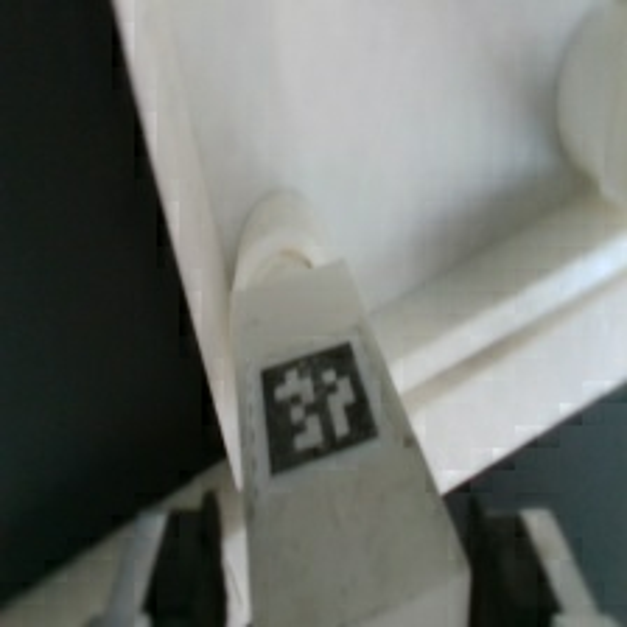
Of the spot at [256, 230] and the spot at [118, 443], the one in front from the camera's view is the spot at [256, 230].
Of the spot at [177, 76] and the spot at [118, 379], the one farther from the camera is the spot at [118, 379].
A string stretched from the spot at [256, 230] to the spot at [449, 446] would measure 73 mm.
